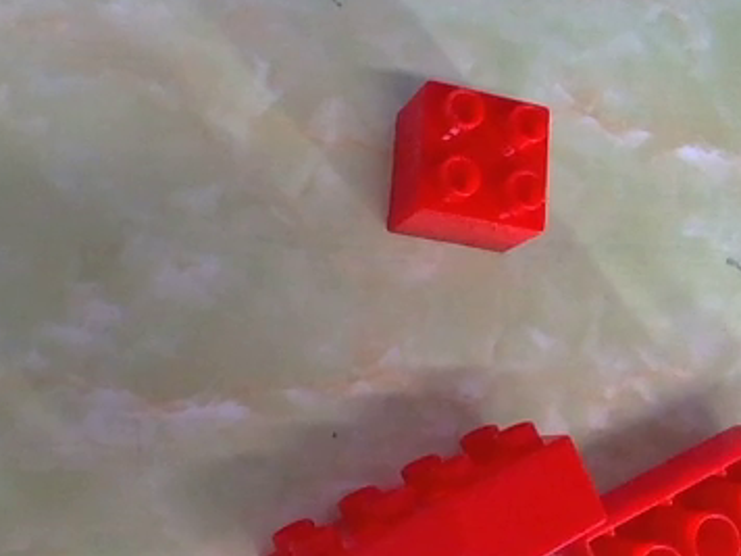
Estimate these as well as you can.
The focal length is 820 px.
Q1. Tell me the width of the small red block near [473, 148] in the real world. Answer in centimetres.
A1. About 3.5 cm

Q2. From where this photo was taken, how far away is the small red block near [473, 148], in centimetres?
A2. About 18.5 cm

